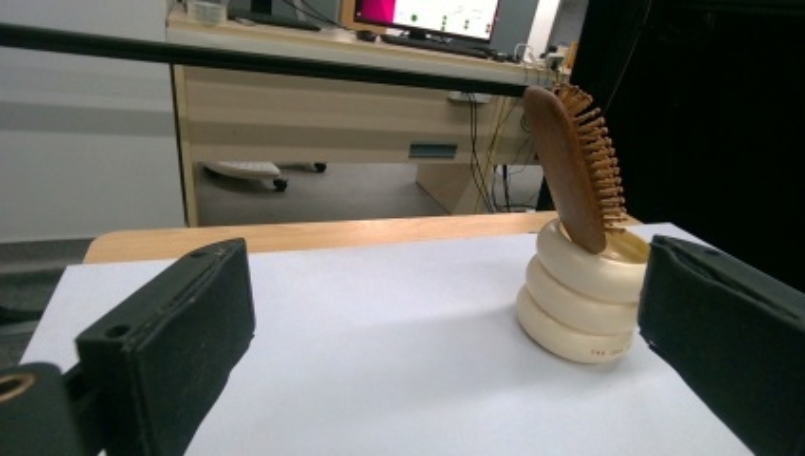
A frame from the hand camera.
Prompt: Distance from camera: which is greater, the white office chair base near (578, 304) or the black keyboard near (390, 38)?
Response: black keyboard

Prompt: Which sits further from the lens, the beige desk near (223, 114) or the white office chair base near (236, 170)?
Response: white office chair base

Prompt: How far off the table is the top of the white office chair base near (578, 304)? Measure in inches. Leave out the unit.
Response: 4

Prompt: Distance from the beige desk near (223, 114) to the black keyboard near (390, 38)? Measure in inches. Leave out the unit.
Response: 28

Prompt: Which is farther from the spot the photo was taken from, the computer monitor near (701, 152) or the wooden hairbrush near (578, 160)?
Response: computer monitor

